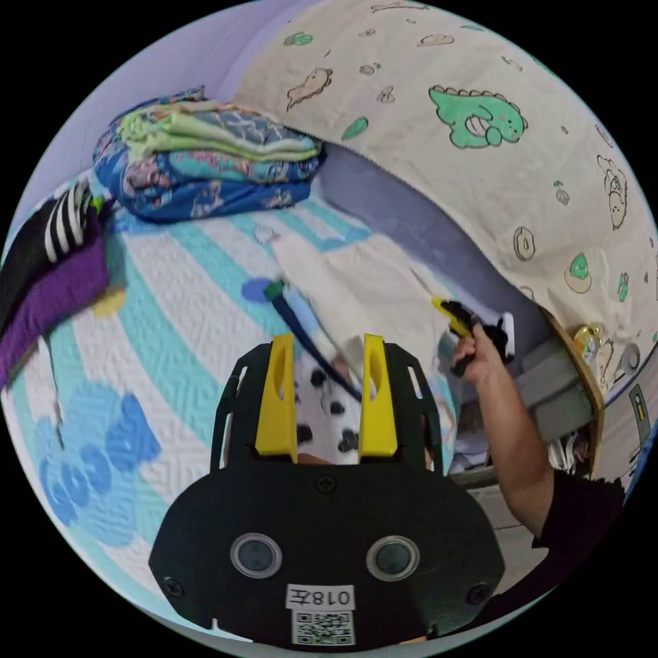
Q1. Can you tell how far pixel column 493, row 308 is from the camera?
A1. 578 millimeters or so.

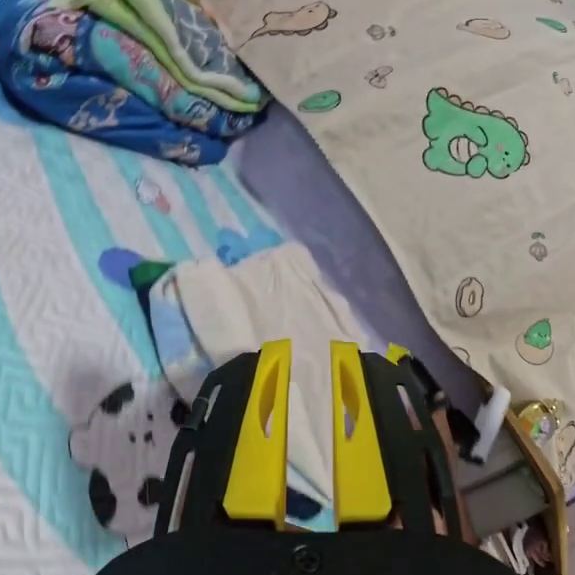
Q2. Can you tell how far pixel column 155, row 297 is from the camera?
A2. 342 millimeters or so.

